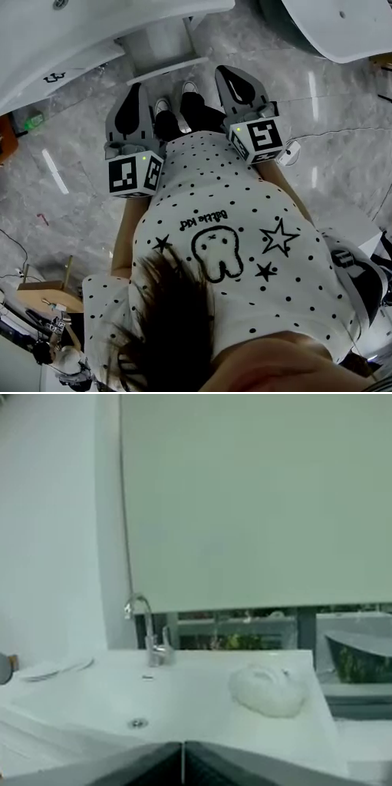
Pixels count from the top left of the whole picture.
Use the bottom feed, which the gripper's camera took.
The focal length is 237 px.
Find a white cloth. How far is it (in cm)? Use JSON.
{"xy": [272, 685], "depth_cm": 46.4}
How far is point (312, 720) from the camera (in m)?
0.39
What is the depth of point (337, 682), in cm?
138.6
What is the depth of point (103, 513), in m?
0.94
